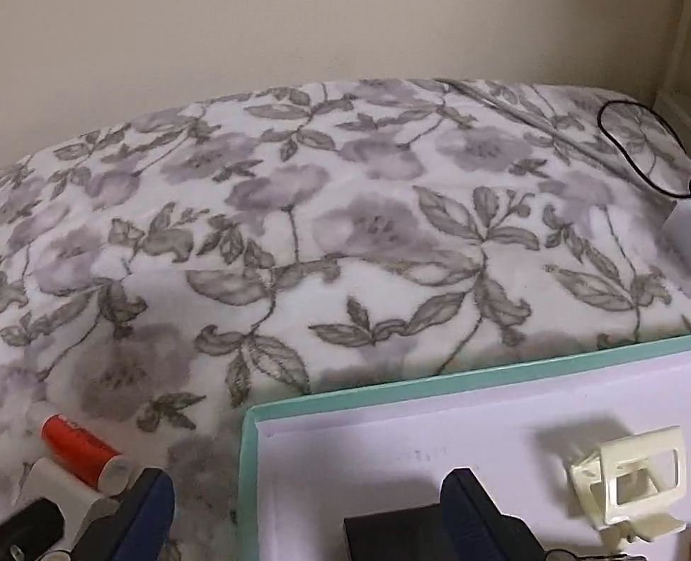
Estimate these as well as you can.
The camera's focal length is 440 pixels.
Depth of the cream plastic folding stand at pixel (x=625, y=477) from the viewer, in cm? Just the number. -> 15.9
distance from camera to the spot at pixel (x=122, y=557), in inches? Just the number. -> 2.5
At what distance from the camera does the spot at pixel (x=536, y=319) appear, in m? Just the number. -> 0.217
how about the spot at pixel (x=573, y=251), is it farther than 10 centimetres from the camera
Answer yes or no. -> Yes
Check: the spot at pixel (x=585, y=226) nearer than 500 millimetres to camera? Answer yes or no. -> Yes
